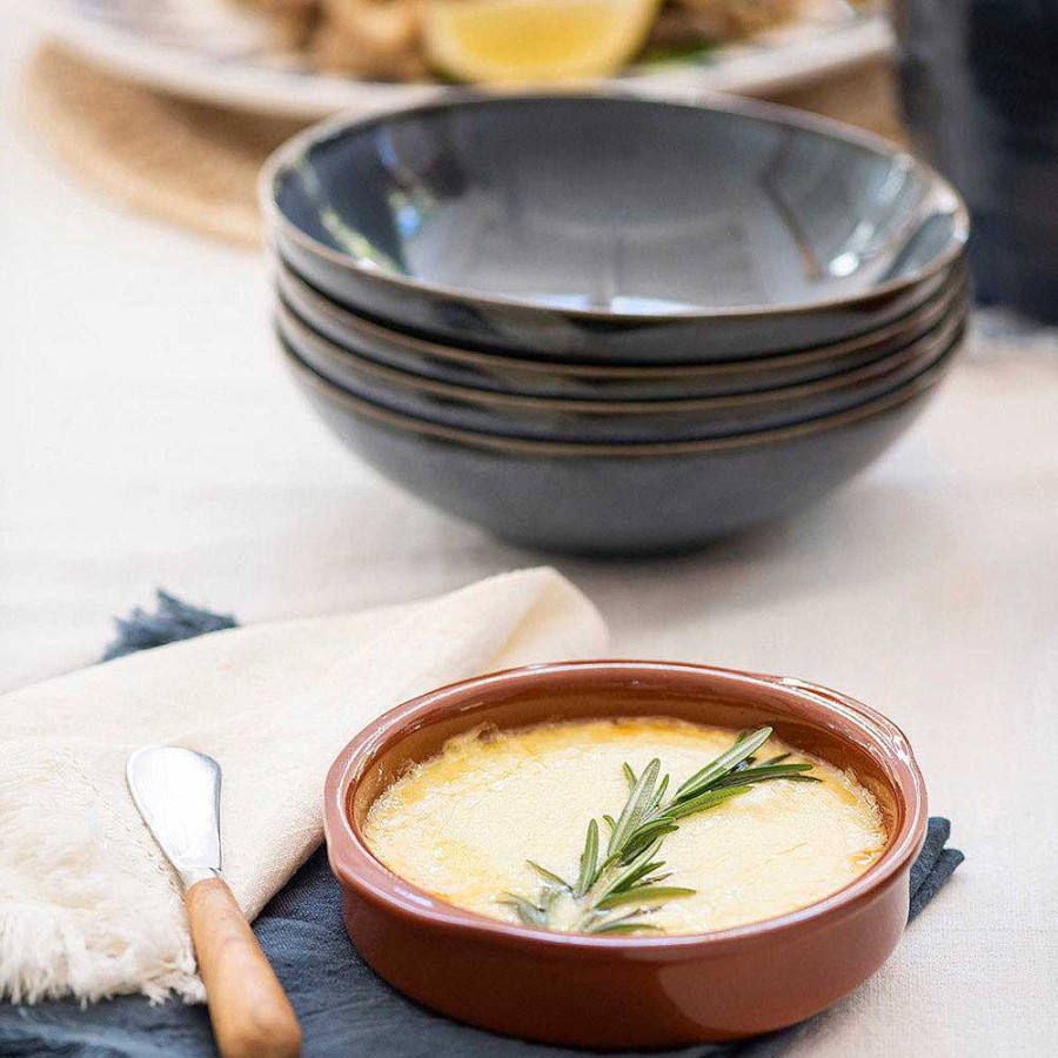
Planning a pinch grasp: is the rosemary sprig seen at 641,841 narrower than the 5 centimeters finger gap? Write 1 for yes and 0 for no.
1

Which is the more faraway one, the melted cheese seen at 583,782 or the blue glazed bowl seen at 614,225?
The blue glazed bowl is further away.

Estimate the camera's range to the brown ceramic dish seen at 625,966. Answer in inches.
The depth is 19.8 inches.

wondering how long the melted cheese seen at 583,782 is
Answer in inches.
close to 4.2 inches

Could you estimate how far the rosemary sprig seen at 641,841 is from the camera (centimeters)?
Its depth is about 53.5 centimeters.

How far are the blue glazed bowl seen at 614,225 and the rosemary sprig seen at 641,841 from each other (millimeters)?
~351 millimeters

